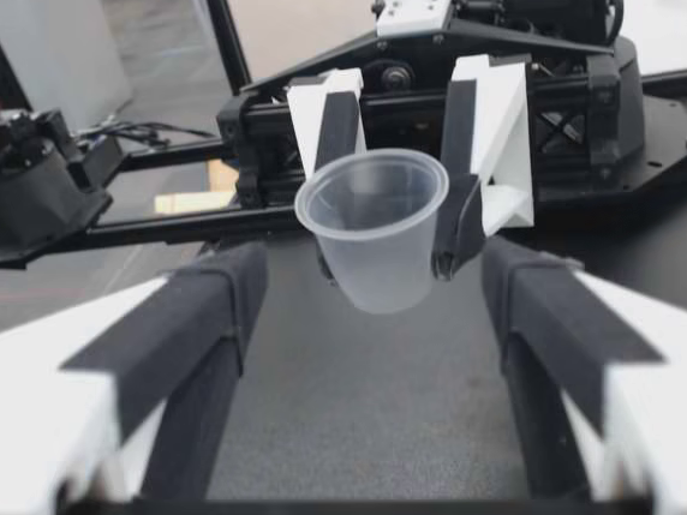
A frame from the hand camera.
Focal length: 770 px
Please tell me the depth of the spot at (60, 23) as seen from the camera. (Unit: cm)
about 240.7 cm
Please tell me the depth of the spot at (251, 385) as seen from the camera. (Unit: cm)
about 51.5 cm
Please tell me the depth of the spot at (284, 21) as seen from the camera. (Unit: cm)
about 80.1 cm
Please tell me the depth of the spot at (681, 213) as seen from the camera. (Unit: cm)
about 57.4 cm
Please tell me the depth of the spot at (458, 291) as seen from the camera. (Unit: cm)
about 55.7 cm
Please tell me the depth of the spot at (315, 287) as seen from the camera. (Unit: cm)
about 60.2 cm
